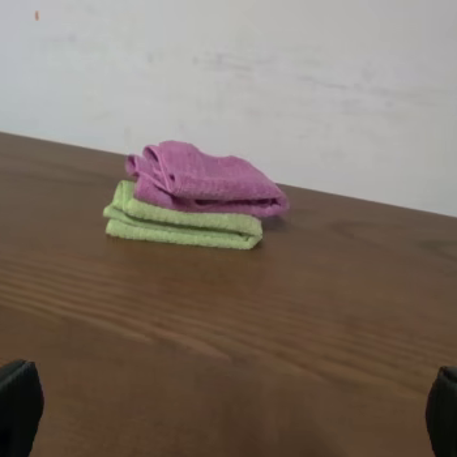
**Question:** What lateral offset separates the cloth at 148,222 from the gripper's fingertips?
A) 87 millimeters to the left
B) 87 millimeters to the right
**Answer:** A

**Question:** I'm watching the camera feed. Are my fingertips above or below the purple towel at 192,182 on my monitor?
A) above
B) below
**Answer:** B

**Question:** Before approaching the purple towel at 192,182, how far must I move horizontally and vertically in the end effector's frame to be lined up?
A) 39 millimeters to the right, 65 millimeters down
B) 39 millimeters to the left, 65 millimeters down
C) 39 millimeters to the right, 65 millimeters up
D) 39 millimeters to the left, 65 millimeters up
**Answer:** B

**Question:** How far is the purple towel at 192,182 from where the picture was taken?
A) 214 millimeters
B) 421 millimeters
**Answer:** B

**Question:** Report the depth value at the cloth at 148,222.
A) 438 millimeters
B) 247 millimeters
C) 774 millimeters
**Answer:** A

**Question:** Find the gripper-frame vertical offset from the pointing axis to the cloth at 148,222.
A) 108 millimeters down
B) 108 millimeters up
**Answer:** A

